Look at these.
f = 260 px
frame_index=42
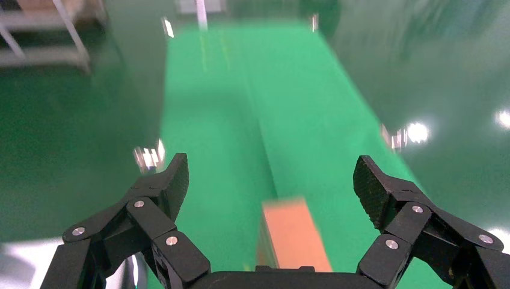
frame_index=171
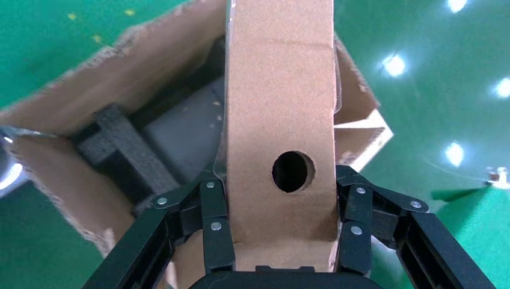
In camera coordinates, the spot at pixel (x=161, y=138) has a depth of 54.3 centimeters.
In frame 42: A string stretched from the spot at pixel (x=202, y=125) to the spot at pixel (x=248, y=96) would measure 16.3 centimeters.
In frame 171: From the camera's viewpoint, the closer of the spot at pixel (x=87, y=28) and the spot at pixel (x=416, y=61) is the spot at pixel (x=87, y=28).
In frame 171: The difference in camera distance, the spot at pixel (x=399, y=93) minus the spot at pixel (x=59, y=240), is 21.4 centimeters.
